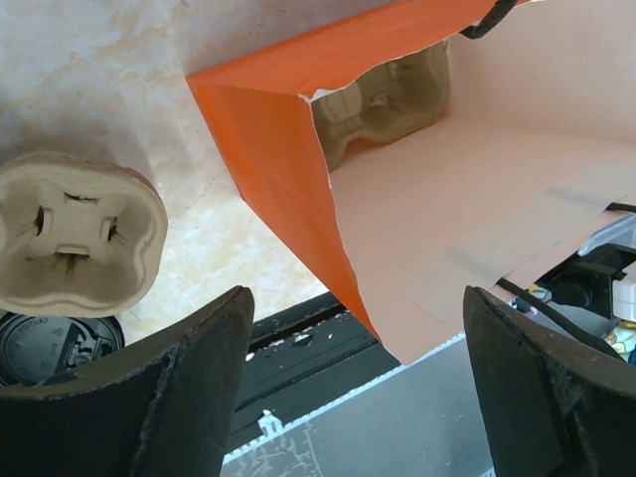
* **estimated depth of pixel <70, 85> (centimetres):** 32.1
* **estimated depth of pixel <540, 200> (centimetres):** 23.6
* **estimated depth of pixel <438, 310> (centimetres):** 18.9
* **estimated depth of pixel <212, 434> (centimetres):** 11.0
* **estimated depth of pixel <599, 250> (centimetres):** 49.3
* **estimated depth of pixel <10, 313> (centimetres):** 33.2
